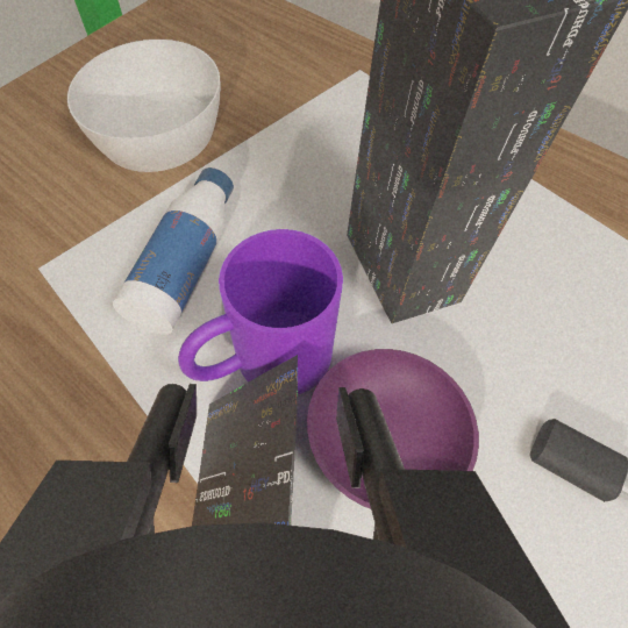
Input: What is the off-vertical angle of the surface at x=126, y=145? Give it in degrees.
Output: 8°
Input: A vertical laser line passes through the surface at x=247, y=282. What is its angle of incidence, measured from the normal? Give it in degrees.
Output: 90°
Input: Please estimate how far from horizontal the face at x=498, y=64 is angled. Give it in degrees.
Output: 90°
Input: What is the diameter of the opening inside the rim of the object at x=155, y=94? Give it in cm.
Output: 13.3 cm
